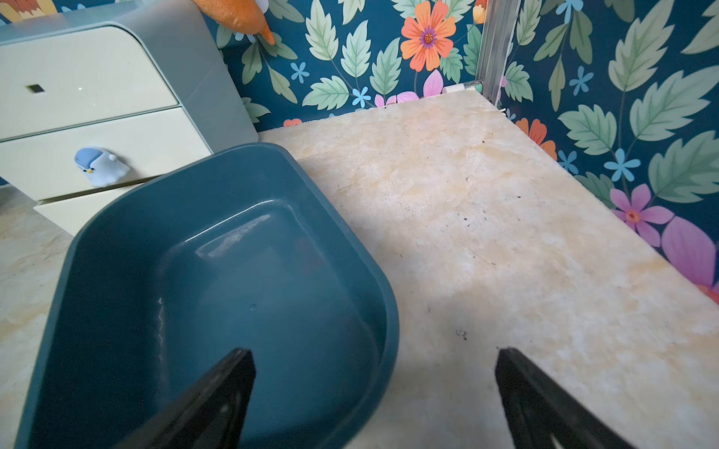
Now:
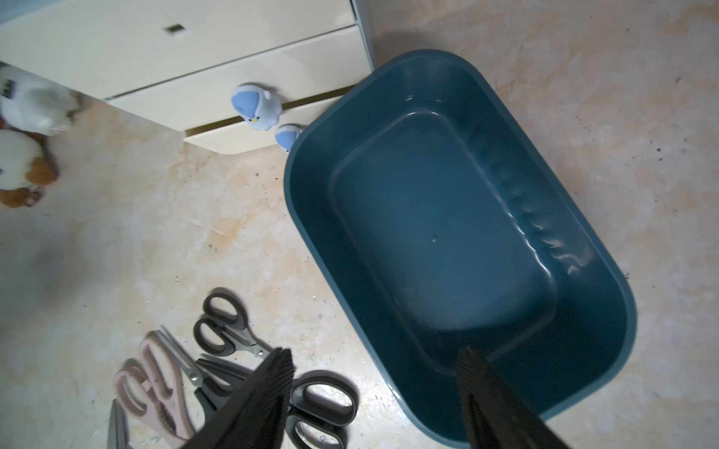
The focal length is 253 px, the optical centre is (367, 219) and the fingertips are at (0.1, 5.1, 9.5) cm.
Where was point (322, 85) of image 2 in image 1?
[172, 164]
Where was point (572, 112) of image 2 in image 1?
[394, 200]
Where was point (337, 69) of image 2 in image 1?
[181, 150]
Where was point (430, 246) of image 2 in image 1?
[248, 317]
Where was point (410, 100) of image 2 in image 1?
[260, 191]
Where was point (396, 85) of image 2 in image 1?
[237, 171]
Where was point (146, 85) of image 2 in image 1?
[4, 139]
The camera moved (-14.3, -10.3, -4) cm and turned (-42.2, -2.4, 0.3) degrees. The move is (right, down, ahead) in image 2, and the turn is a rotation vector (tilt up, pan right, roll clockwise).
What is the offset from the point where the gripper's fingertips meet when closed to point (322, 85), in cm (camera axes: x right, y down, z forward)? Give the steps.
In image 1: (172, 164)
Lens distortion: small
Without the rotation = (172, 164) rotated by (42.2, 2.4, -0.3) degrees = (68, -121)
Disparity in x = 68 - 322 = -254 px
Pixels from centre = 68 - 367 = -299 px
Depth = (focal length · move right - pixels from centre · move ahead) / disparity = (253 · (-14.3) - (-299) · (-4)) / (-254) = (-3617.9 - 1196) / (-254) = -4813.9 / (-254) = 19.0 cm
Right of the camera ≈ -3.4 cm
Down from the camera ≈ -9.5 cm
From the fingertips = (right, down, depth) - fingertips = (-3.4, -9.5, 19.0) - (0.1, 5.1, 9.5) = (-3.5, -14.6, 9.5) cm
Would the fingertips close on that exact spot? no
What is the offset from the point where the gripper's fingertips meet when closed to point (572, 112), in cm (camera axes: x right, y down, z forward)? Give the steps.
In image 1: (394, 200)
Lens distortion: small
Without the rotation = (394, 200) rotated by (42.2, 2.4, -0.3) degrees = (419, -49)
Disparity in y = -49 - 112 = -161 px
Pixels from centre = -49 - 219 = -268 px
Depth = (focal length · move down - pixels from centre · move ahead) / disparity = (253 · (-10.3) - (-268) · (-4)) / (-161) = (-2605.9 - 1072) / (-161) = -3677.9 / (-161) = 22.8 cm
Right of the camera ≈ 18.6 cm
Down from the camera ≈ -9.1 cm
From the fingertips = (right, down, depth) - fingertips = (18.6, -9.1, 22.8) - (0.1, 5.1, 9.5) = (18.5, -14.2, 13.3) cm
Would the fingertips close on that exact spot? no
